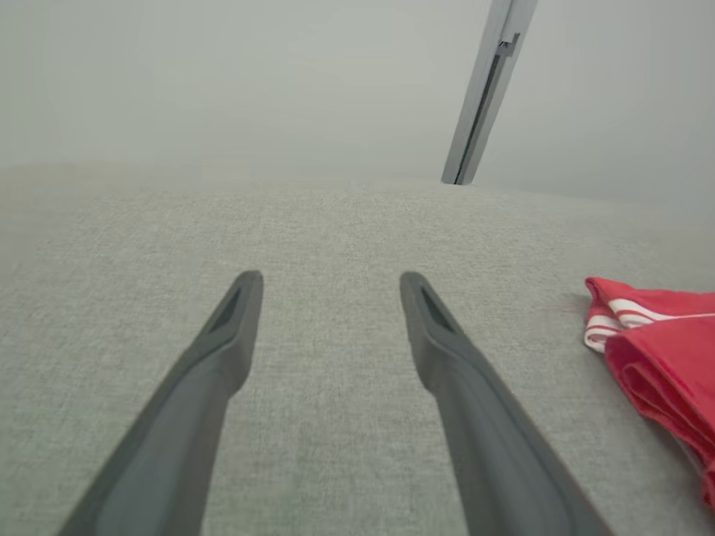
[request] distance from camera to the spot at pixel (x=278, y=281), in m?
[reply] 0.231 meters
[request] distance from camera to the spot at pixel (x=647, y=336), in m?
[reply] 0.188 meters
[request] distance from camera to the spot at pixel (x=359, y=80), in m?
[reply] 0.600 meters
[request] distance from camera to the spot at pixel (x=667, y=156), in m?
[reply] 0.706 meters
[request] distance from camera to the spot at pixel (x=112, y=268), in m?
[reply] 0.225 meters
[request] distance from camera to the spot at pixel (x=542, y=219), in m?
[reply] 0.353 meters
